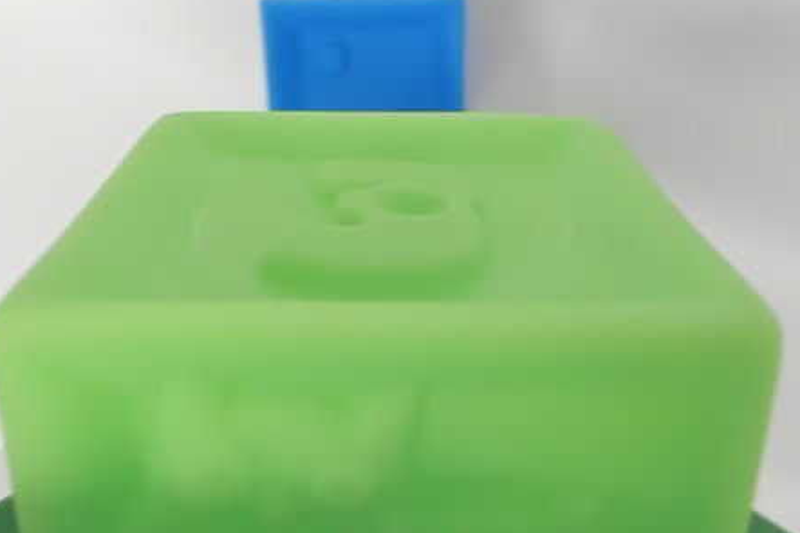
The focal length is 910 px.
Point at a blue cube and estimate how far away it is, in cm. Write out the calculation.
Position in the image: (356, 42)
Endpoints: (266, 42), (463, 42)
Apparent span = 463 - 266 = 197 px
Actual span ≈ 5.3 cm
Depth = focal length · actual span / apparent span = 910 · 5.3 / 197 = 24.5 cm
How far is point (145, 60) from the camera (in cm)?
29.6
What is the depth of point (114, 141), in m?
0.30
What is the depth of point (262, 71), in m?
0.30
